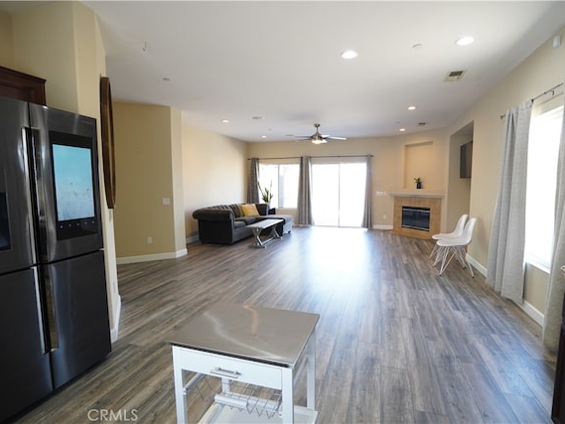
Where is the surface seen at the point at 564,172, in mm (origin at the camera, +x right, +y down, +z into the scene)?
(2272, -320, 2221)

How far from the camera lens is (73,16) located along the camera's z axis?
222 centimetres

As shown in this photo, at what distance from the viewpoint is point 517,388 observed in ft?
6.10

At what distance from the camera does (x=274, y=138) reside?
29.0 ft

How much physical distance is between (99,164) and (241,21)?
1729mm

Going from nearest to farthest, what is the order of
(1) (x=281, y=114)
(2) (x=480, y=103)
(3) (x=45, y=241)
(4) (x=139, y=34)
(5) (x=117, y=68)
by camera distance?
(3) (x=45, y=241) → (4) (x=139, y=34) → (5) (x=117, y=68) → (2) (x=480, y=103) → (1) (x=281, y=114)

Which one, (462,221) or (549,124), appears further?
(462,221)

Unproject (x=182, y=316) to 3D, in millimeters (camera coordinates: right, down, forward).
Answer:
(-1048, 1096, 3027)

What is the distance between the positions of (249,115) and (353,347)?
4.74 meters

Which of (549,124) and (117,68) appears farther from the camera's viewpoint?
(117,68)

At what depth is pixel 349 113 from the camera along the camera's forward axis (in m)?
5.57

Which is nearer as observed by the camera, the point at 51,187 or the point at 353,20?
the point at 51,187

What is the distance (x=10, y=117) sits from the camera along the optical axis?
1.63 m

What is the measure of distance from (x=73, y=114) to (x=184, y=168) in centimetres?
474

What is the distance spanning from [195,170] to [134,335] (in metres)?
4.88

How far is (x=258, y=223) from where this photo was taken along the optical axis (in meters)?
6.55

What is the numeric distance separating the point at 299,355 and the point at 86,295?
1758mm

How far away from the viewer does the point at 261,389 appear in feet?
6.44

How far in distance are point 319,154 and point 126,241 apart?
20.0 ft

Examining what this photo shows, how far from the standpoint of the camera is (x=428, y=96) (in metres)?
4.47

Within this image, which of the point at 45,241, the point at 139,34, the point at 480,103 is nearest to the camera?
the point at 45,241

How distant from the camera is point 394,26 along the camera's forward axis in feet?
8.12

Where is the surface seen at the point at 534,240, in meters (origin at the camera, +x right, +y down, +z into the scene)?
(2.81, 0.32, 3.08)
